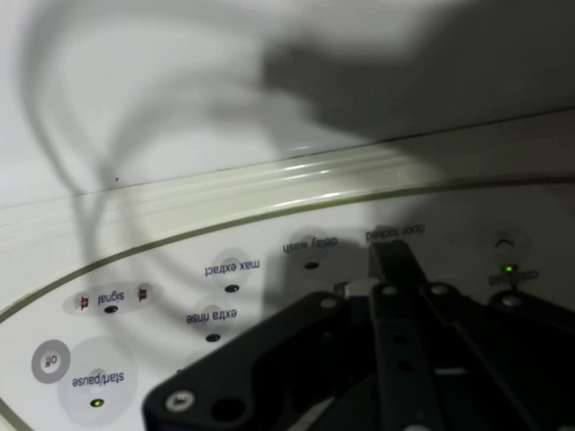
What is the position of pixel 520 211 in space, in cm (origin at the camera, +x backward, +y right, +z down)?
(-17.8, 9.7, -0.2)

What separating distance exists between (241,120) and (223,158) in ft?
0.076

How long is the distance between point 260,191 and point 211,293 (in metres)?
0.050

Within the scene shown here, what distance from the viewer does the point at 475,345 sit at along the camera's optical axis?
92 mm

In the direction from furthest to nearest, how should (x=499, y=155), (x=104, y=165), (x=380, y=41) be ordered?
(x=104, y=165)
(x=499, y=155)
(x=380, y=41)

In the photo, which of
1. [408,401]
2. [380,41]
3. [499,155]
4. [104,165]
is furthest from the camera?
[104,165]

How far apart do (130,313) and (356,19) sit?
6.02 inches

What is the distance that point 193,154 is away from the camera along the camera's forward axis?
0.204m

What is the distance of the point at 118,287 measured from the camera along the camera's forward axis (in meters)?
0.202

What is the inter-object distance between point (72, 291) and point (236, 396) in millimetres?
147

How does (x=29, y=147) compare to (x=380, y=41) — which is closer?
(x=380, y=41)

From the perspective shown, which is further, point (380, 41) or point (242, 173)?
point (242, 173)

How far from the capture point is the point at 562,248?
0.170 metres

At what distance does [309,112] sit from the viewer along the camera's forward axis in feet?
0.611

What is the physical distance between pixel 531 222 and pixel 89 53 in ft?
0.608

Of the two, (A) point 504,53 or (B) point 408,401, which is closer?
(B) point 408,401

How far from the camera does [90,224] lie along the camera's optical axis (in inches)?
8.46

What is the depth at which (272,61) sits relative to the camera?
170 mm

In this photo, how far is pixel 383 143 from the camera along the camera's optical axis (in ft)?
0.647

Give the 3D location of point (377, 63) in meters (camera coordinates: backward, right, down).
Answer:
(-0.169, 0.035, -0.059)

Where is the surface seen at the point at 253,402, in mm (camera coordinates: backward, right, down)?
(-87, -7, 37)

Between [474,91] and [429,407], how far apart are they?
0.472 ft

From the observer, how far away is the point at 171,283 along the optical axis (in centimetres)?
19.8
